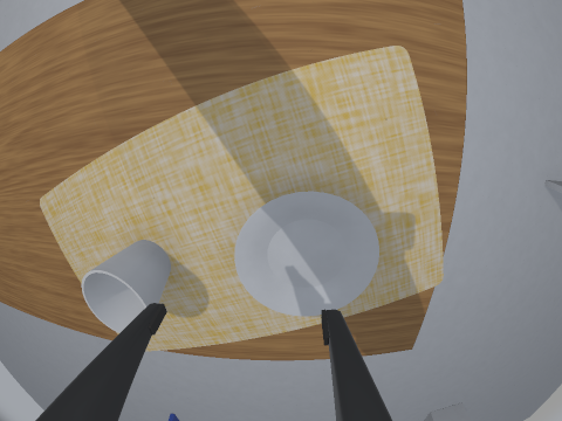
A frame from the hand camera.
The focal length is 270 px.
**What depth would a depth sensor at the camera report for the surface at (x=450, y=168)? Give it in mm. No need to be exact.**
255

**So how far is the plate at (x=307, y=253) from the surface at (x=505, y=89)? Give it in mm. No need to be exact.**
1117

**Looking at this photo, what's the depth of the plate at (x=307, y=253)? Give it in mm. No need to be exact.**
291

